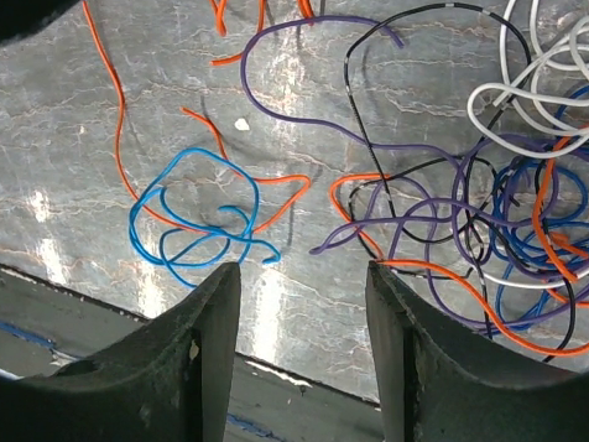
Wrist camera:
Q1. Which is at less depth: point 155,255 or point 510,29?
A: point 510,29
B: point 155,255
A1. A

Q2. Next: point 4,300 or point 4,149, which is closer to the camera?
A: point 4,149
B: point 4,300
A2. A

Q3. Work out how far point 334,243 is from the camera's viewpoint.
A: 352 millimeters
B: 243 millimeters
C: 512 millimeters
A3. B

